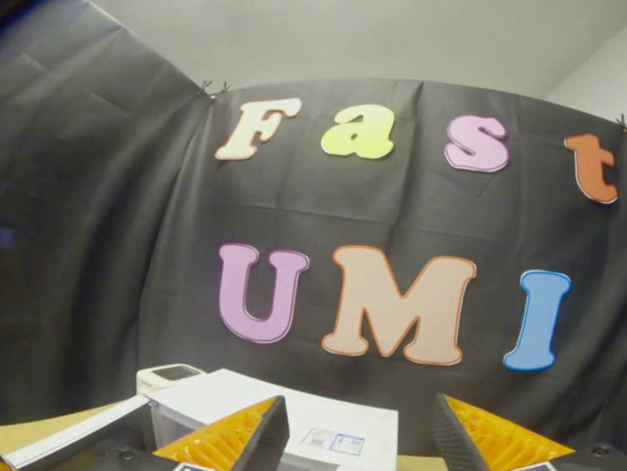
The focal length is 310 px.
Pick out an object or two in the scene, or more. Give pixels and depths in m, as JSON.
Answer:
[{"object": "microwave", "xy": [326, 454], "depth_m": 0.321}]

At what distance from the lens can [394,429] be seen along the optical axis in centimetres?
41.8

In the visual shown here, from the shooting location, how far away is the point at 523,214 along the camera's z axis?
67.4 cm

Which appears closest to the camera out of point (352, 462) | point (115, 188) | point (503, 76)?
point (352, 462)

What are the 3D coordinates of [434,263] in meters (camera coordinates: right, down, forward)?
(0.309, 0.077, 0.721)

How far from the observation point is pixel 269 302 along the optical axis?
837mm

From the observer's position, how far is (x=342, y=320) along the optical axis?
2.500ft

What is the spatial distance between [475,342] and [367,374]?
301 millimetres

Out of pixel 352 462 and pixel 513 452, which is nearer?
pixel 513 452

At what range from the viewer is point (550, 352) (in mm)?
560

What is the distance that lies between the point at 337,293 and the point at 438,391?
406mm

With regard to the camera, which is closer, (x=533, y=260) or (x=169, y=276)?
(x=533, y=260)

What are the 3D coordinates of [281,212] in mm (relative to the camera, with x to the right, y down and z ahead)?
(-95, -79, 896)

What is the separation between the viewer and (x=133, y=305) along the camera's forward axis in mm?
992

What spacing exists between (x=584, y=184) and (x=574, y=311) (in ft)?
1.432

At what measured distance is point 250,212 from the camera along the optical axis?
3.065 feet

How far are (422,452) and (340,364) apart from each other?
390 mm

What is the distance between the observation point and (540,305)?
601mm
